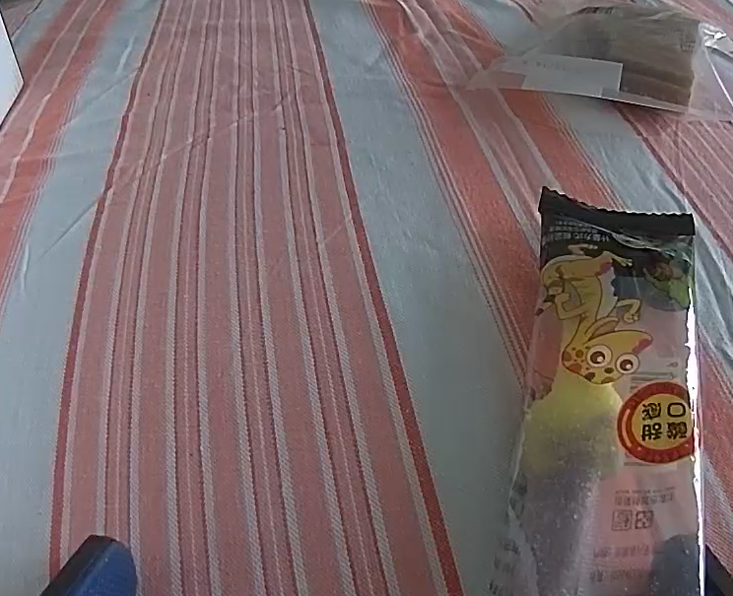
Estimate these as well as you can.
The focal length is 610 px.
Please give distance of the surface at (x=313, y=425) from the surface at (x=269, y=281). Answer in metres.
about 0.045 m

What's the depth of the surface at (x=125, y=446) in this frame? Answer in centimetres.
about 12.6 cm

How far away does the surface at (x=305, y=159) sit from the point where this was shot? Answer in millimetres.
about 193 mm

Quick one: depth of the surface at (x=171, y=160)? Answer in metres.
about 0.198 m

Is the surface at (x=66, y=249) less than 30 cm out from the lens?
yep

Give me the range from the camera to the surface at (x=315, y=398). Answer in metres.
about 0.132 m

